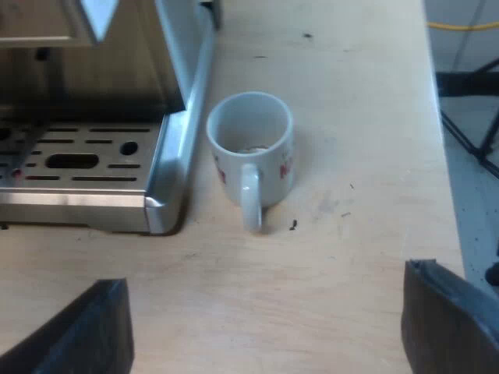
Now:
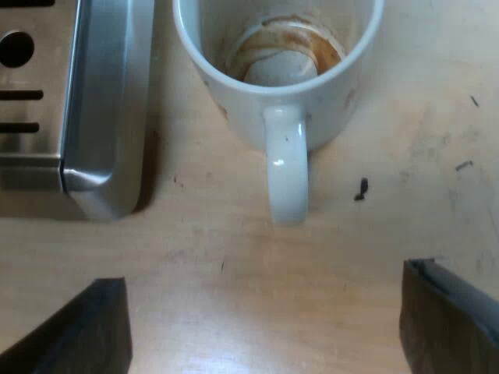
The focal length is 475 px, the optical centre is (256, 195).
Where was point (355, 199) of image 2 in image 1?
[290, 229]
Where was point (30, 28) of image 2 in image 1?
[137, 140]
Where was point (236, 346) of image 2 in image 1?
[221, 301]
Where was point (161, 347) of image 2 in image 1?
[180, 301]
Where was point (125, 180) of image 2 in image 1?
[172, 208]
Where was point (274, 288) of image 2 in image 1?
[244, 272]
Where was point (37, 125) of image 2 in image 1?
[135, 178]
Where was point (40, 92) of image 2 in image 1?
[139, 165]
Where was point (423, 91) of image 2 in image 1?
[325, 181]
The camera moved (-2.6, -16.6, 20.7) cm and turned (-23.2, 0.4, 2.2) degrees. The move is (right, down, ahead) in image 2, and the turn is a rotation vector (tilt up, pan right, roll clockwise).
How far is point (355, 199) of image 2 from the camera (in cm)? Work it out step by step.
In image 1: (290, 229)
Lens distortion: small
Without the rotation = (290, 229) rotated by (23.2, -0.4, -2.2) degrees = (286, 29)
Shift in y = 29 - 199 = -170 px
Pixels from centre = 29 - 195 = -166 px
Depth = (focal length * move down - pixels from centre * move ahead) / shift = (475 * (-16.6) - (-166) * 20.7) / (-170) = (-7885 - (-3436.2)) / (-170) = -4448.8 / (-170) = 26.2 cm
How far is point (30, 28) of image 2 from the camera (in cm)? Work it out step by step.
In image 1: (137, 140)
Lens distortion: small
Without the rotation = (137, 140) rotated by (23.2, -0.4, -2.2) degrees = (110, -72)
Shift in y = -72 - 28 = -100 px
Pixels from centre = -72 - 195 = -267 px
Depth = (focal length * move down - pixels from centre * move ahead) / shift = (475 * (-16.6) - (-267) * 20.7) / (-100) = (-7885 - (-5526.9)) / (-100) = -2358.1 / (-100) = 23.6 cm
